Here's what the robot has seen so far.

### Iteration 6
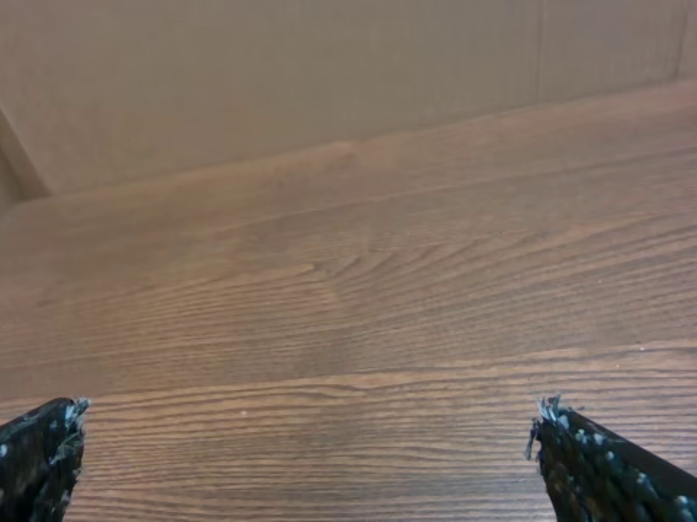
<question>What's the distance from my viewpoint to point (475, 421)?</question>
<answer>253 mm.</answer>
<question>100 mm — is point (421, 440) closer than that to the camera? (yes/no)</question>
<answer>No.</answer>
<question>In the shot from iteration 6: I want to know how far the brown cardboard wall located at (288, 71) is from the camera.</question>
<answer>551 mm.</answer>
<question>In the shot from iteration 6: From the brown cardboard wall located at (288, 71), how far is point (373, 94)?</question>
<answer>105 mm.</answer>

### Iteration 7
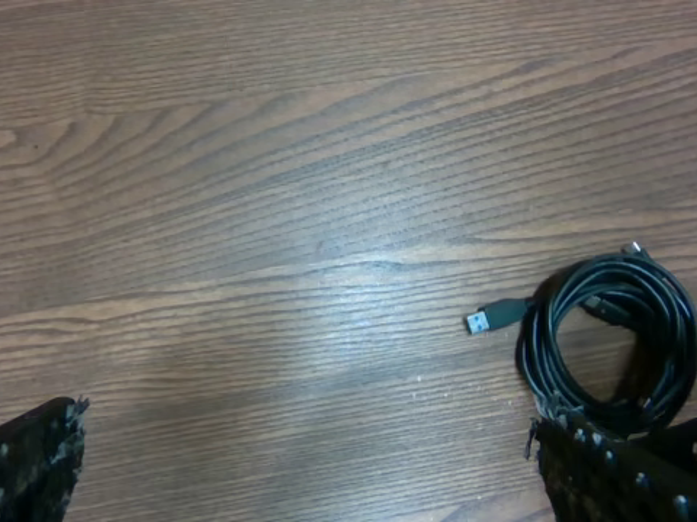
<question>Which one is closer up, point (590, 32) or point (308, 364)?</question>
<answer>Point (308, 364).</answer>
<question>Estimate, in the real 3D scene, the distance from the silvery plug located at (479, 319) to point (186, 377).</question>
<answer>188 mm.</answer>
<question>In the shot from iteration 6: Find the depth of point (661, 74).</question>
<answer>544 mm.</answer>
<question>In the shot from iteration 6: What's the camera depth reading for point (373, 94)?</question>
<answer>565 mm.</answer>

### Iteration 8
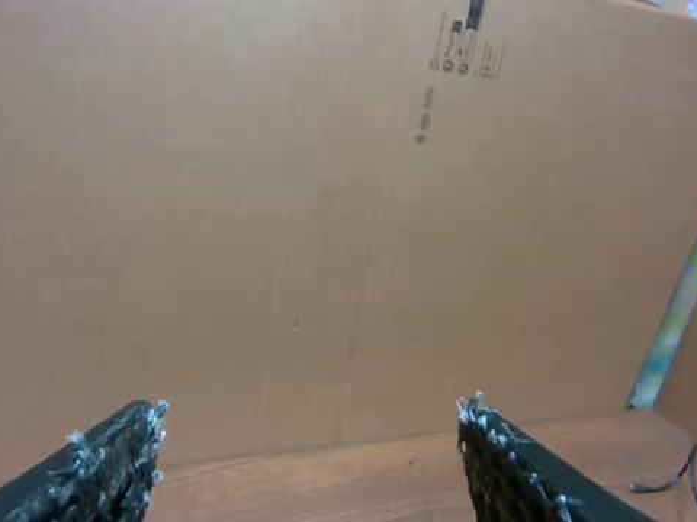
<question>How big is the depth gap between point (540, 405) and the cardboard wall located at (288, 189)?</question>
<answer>317 mm.</answer>
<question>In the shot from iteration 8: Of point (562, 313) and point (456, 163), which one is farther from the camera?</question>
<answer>Point (562, 313).</answer>

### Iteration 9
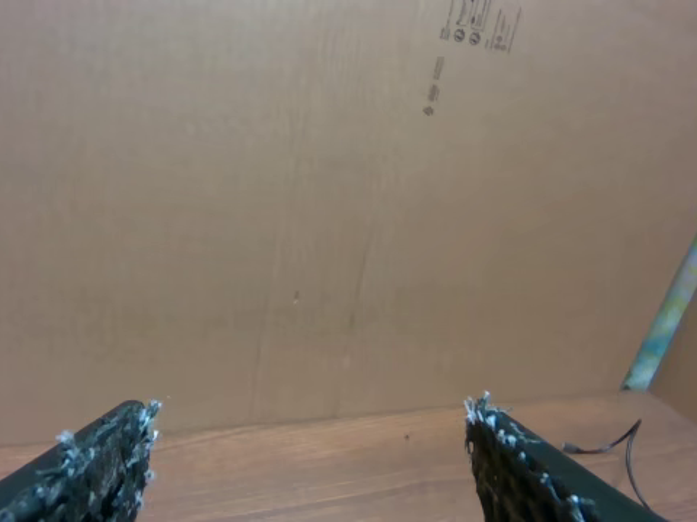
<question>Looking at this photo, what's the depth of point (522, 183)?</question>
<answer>759 mm.</answer>
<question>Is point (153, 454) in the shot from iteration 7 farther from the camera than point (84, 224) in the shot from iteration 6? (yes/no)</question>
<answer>No.</answer>
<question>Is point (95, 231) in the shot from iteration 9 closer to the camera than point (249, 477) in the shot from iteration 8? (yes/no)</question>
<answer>Yes.</answer>

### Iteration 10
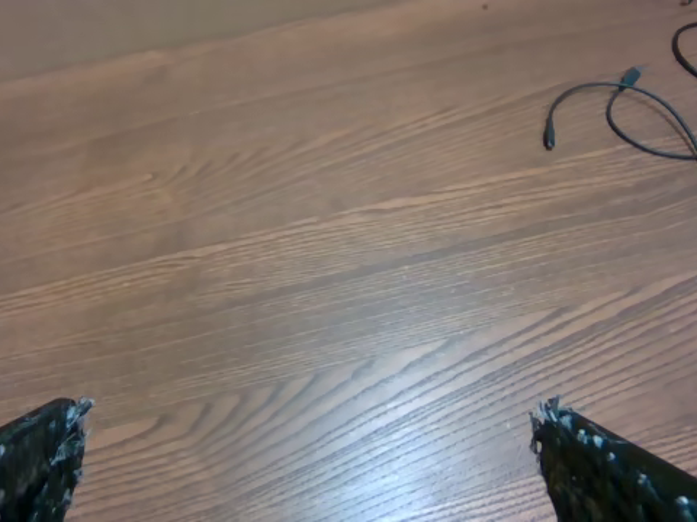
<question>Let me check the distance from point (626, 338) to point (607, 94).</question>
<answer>328 mm.</answer>
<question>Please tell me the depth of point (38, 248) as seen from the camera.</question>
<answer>472 mm.</answer>
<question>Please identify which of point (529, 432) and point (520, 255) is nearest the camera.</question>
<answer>Point (529, 432).</answer>

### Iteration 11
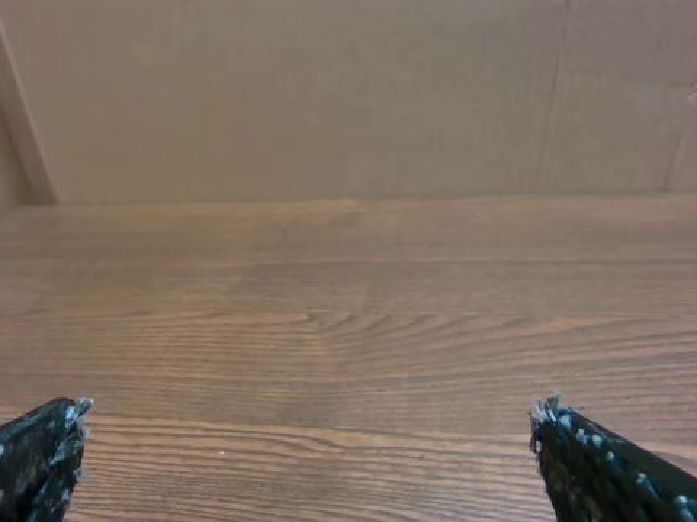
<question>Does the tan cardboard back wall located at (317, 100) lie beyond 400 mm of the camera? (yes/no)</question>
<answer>Yes.</answer>
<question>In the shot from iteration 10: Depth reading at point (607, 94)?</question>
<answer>588 mm.</answer>
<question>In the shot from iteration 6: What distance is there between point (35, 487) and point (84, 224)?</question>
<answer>554 mm.</answer>
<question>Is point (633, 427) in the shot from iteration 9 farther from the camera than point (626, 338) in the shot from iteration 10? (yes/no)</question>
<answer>Yes.</answer>
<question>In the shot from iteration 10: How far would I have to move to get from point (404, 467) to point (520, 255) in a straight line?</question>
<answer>227 mm.</answer>
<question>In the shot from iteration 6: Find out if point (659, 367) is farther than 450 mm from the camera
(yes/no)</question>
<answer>No.</answer>
